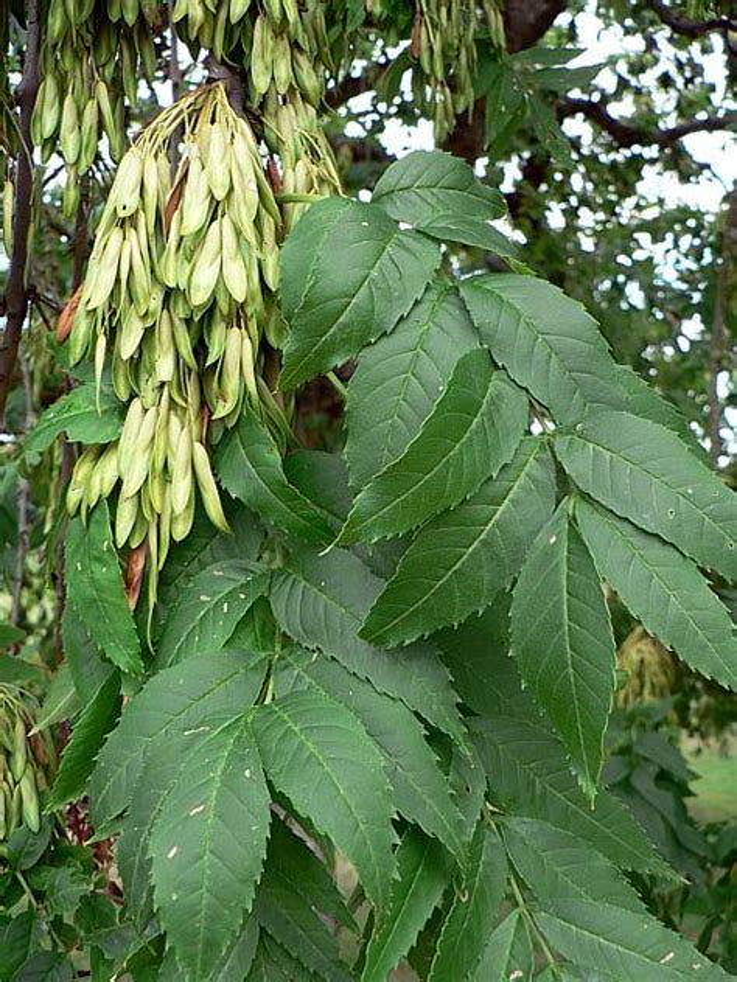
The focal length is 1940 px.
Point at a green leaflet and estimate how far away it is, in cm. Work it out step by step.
Position in the image: (565, 640)
Edges: (562, 504), (590, 796)
Apparent size = √((590 − 562)² + (796 − 504)²) = 293 px
Real size ≈ 8.8 cm
Depth = focal length × real size / apparent size = 1940 × 8.8 / 293 = 58.3 cm
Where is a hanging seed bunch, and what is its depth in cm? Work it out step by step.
Position in the image: (178, 316)
Edges: (150, 595), (220, 83)
Apparent size = √((220 − 150)² + (595 − 83)²) = 517 px
Real size ≈ 16.8 cm
Depth = focal length × real size / apparent size = 1940 × 16.8 / 517 = 63.0 cm
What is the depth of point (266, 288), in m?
0.644
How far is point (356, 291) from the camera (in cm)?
61.2
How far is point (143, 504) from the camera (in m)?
0.629
